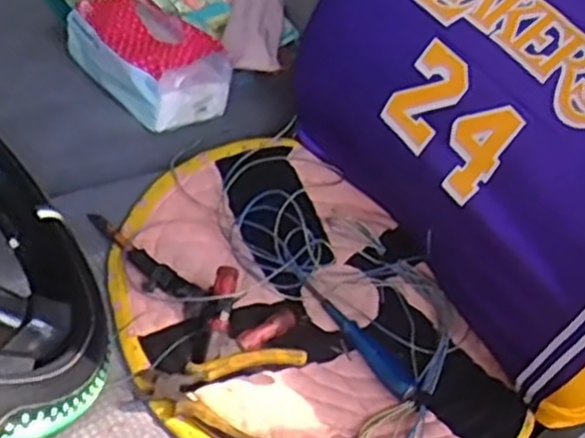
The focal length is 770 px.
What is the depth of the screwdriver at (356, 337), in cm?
82.2
